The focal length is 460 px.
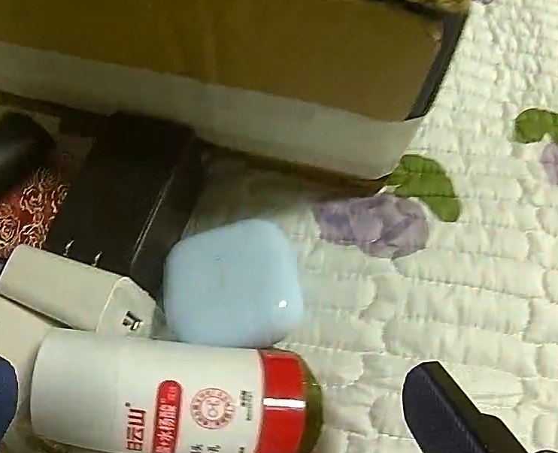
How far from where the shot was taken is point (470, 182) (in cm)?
19.6

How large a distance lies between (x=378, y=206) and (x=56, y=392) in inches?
5.55

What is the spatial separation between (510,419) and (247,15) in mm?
157

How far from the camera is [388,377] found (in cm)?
15.1

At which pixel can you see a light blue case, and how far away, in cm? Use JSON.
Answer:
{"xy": [231, 285], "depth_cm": 15.7}

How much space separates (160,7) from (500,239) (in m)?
0.154

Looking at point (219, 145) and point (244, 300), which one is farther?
point (219, 145)

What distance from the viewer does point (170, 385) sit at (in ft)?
0.382

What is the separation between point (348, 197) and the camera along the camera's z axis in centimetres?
19.5

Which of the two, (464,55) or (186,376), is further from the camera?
(464,55)

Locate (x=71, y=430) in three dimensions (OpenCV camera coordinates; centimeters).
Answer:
(-5.5, 5.6, 10.9)

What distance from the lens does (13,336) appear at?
0.463 feet

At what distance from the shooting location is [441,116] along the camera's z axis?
0.721 feet

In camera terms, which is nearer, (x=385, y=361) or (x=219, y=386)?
(x=219, y=386)

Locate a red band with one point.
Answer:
(175, 398)

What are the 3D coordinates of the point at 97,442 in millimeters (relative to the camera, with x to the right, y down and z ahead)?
(-48, 60, 111)

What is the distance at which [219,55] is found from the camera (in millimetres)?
132

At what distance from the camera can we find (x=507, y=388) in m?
0.147

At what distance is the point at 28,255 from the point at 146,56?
3.30 inches

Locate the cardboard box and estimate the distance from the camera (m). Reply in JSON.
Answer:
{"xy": [213, 22], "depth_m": 0.120}
